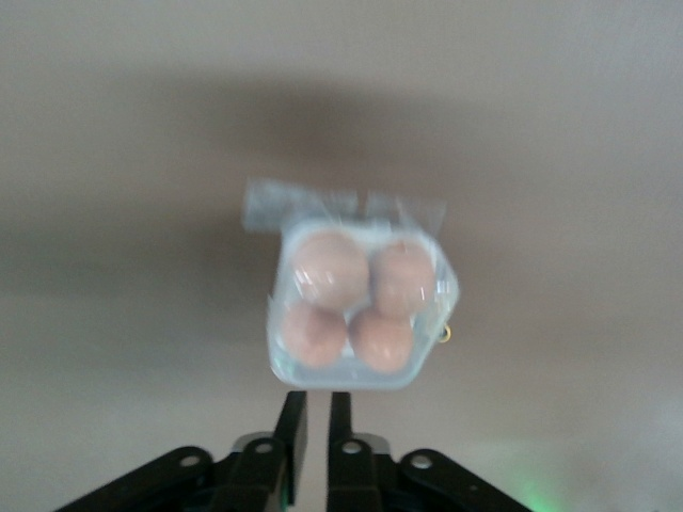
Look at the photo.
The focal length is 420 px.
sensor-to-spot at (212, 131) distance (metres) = 0.21
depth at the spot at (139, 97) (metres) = 0.20
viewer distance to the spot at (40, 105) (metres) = 0.19
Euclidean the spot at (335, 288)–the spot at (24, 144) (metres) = 0.17
